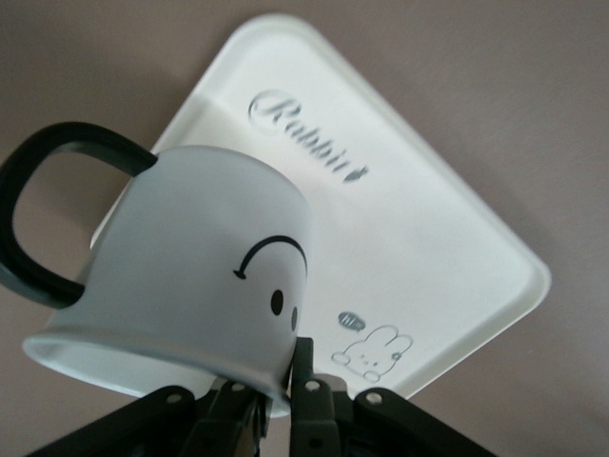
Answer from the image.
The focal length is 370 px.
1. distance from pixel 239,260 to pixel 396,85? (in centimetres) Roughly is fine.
16 cm
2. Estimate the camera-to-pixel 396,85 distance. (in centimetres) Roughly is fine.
23 cm
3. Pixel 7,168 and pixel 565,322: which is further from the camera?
Pixel 565,322
